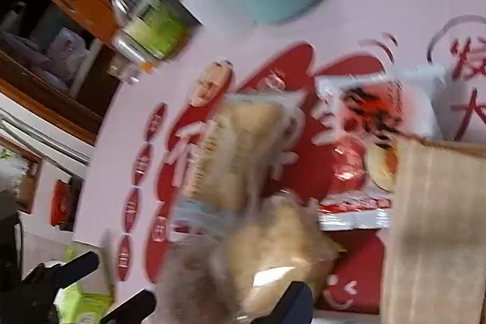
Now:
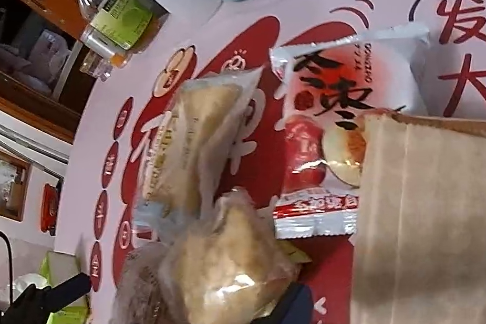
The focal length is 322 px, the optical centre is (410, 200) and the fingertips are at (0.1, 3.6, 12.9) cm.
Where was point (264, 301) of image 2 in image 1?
[308, 280]
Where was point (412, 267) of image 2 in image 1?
[430, 251]
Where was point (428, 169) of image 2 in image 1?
[444, 181]
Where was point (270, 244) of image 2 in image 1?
[316, 235]
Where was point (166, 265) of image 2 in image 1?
[218, 253]
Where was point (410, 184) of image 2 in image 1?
[431, 191]
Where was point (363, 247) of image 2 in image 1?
[395, 237]
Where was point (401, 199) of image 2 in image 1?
[424, 202]
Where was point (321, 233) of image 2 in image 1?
[359, 227]
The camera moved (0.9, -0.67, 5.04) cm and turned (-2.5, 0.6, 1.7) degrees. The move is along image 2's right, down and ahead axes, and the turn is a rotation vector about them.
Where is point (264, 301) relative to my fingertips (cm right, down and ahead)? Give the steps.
In image 1: (308, 280)
Lens distortion: too large to triangulate
Depth by eye ≈ 14.7 cm
Right of the camera ≈ -7.5 cm
Down from the camera ≈ 5.2 cm
Offset = (right, down, depth) − fingertips = (-7.5, 5.2, 14.7) − (0.1, 3.6, 12.9) = (-7.6, 1.6, 1.8) cm
Between the fingers? no
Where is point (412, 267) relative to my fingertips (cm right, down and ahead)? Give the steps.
In image 1: (430, 251)
Lens distortion: small
Corrected for the turn = (430, 251) rotated by (2.5, -0.6, -1.7) degrees = (428, 236)
Disparity in y = 236 − 267 = -31 px
Pixels from centre = 236 − 200 = 36 px
Depth = (focal length × move down − pixels from centre × move ahead) ÷ disparity = (322 × (-0.67) − 36 × 5.04) ÷ (-31) = (-215.74 − 181.44) ÷ (-31) = -397.18 ÷ (-31) = 12.8 cm
Right of the camera = (x − centre x) × depth ÷ focal length = (412 − 410) × 12.8 ÷ 322 = 0.1 cm
Down from the camera = (y − centre y) × depth ÷ focal length = (267 − 200) × 12.8 ÷ 322 = 2.7 cm
Offset = (right, down, depth) − fingertips = (0.1, 2.7, 12.8) − (0.1, 3.6, 12.9) = (0.0, -0.9, -0.1) cm
Between the fingers? yes
